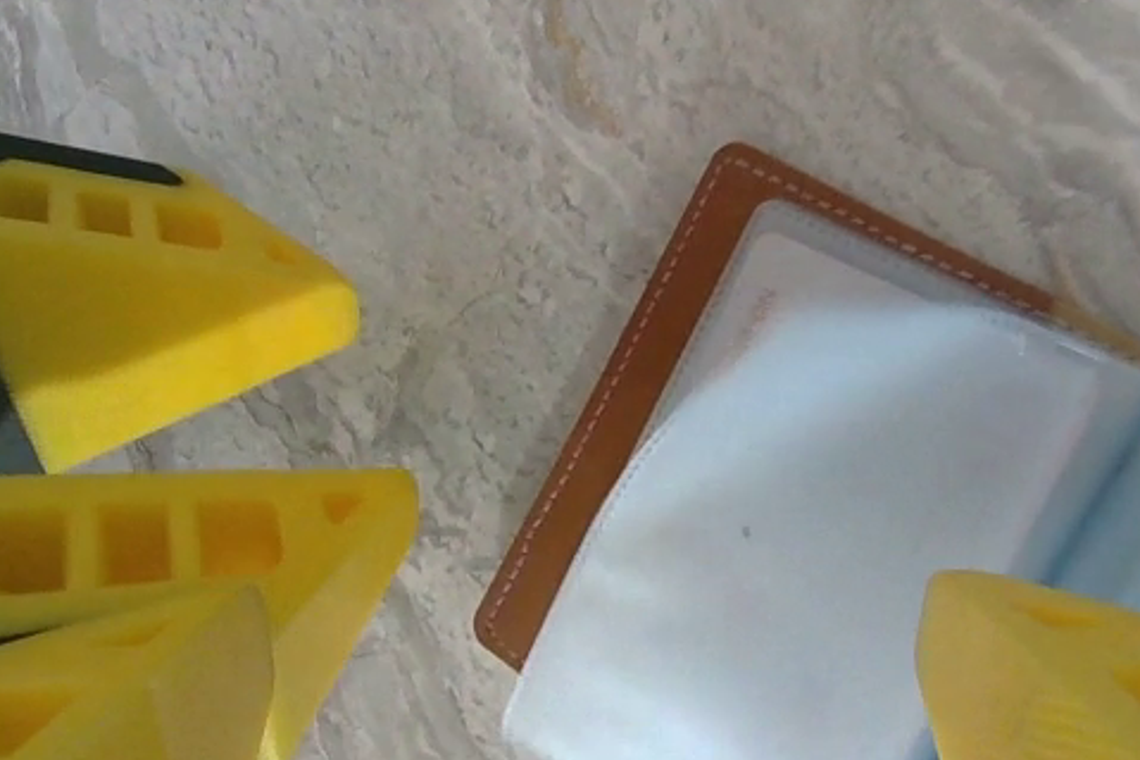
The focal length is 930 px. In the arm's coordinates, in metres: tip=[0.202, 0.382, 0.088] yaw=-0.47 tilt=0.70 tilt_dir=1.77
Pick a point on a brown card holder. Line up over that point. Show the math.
Brown card holder: pixel (741, 179)
Spot straight below the gripper: (769, 523)
Error right in the image ≈ -0.003 m
Error up in the image ≈ 0.055 m
Image right, in the arm's axes = (cos(yaw), sin(yaw)) = (cos(-0.47), sin(-0.47)) = (0.892, -0.453)
Image up, in the arm's axes = (-sin(yaw), cos(yaw)) = (0.453, 0.892)
Move = error right · image right + error up · image up = -0.003 · (0.892, -0.453) + 0.055 · (0.453, 0.892) = (0.022, 0.050) m
New position = tip + move = (0.202, 0.382) + (0.022, 0.050) = (0.224, 0.432) m
Distance to move = √(0.022² + 0.050²) = 0.055 m
Lined up before moving (within 0.02 m)? 0.055 ≥ 0.02, so no
